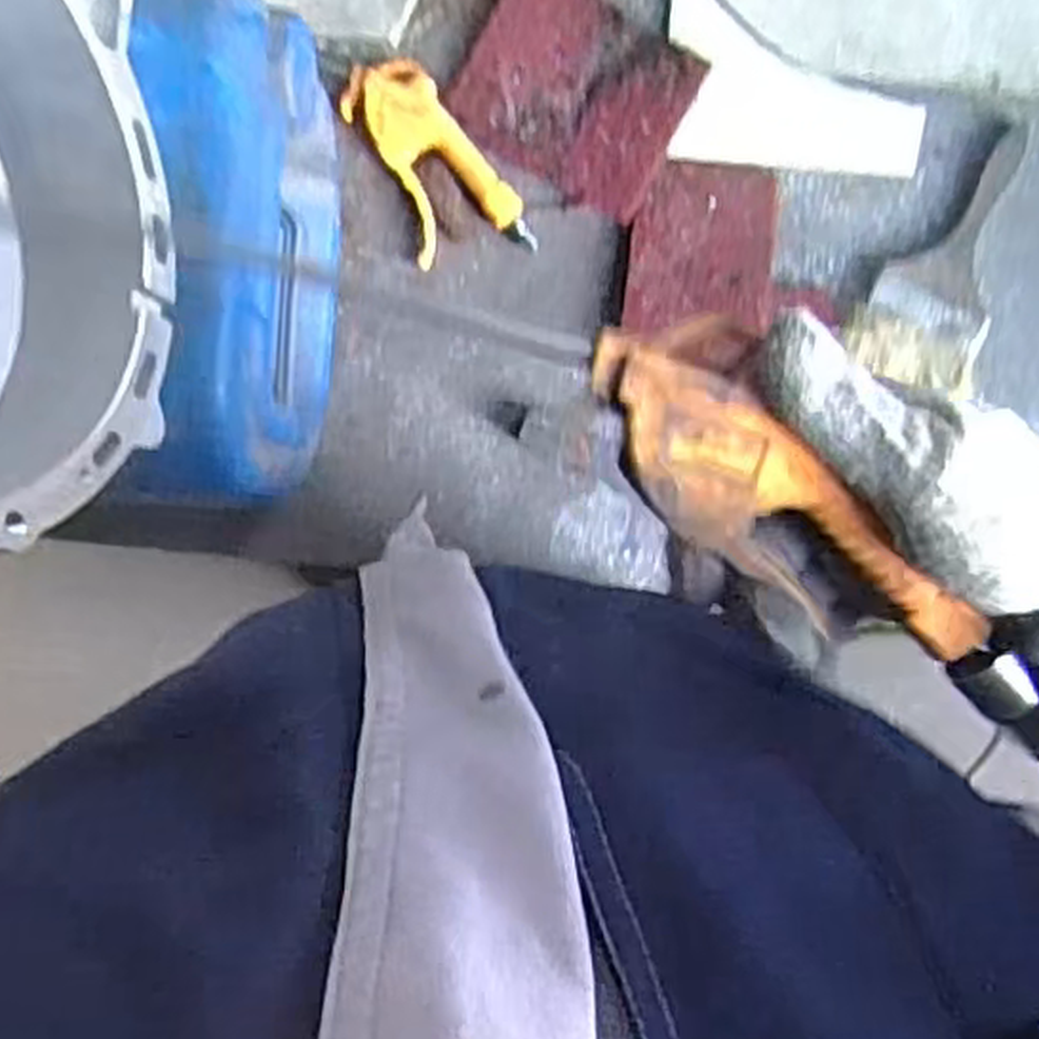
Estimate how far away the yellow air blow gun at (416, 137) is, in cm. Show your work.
Endpoints: (351, 73), (534, 247)
Actual size ≈ 18.1 cm
Apparent size = √((534 − 351)² + (247 − 73)²) = 253 px
Focal length ≈ 1110 px
Distance = focal length × actual size ÷ apparent size = 1110 × 18.1 ÷ 253 = 79.4 cm
